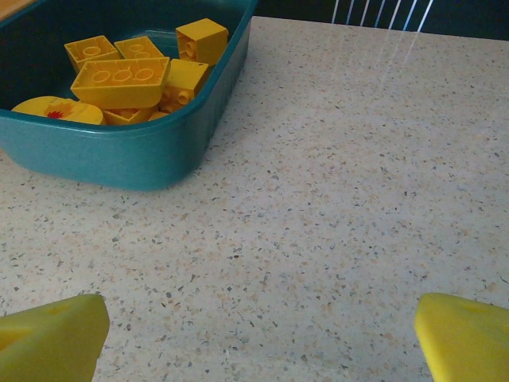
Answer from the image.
Q1. From where the fingers are now, what move reaches the dark teal tray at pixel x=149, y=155? Give all three directions. Measure in inches. Roughly is fine.
A1. 2 inches to the left, 1 inch up, 4 inches forward

